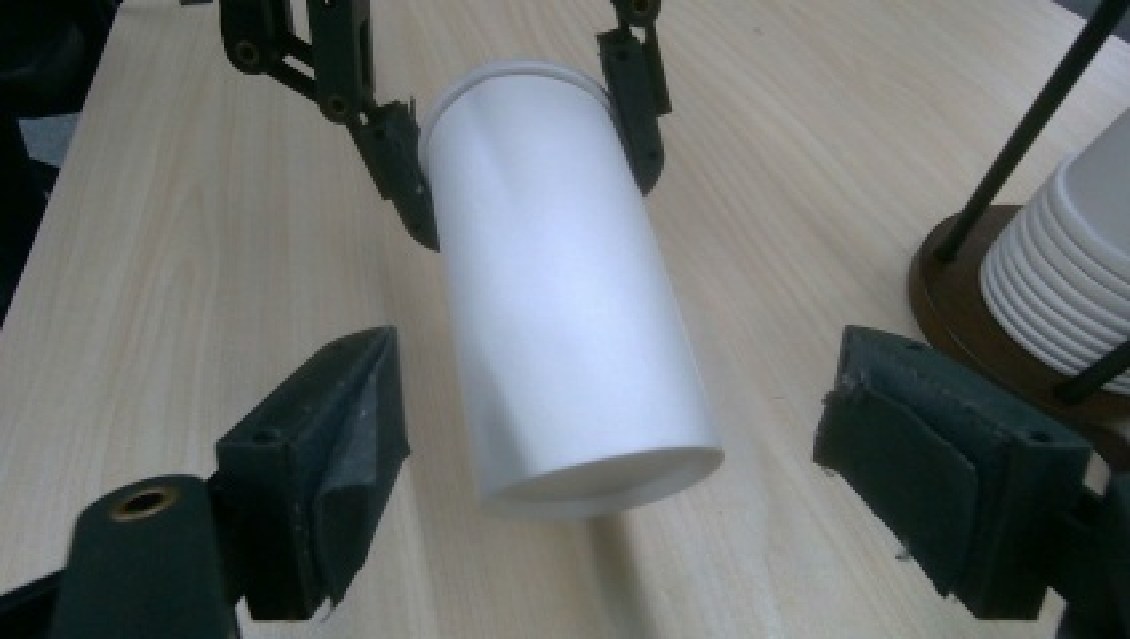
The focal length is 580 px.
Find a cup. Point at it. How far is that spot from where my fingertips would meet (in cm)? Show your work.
Where the fingertips would meet: at (609, 364), depth ≈ 11.2 cm
Cup: at (595, 440), depth ≈ 10.0 cm
Forward = object depth - fingertip depth = 10.0 - 11.2 = -1.2 cm
Right of the fingertips ≈ -0.3 cm
Down from the fingertips ≈ 1.2 cm
Distance = √(forward² + right² + down²) = √((-1.2)² + (-0.3)² + 1.2²) = 1.7 cm
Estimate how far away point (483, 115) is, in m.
0.129
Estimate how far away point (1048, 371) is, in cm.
19.0
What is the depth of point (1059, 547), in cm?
6.3
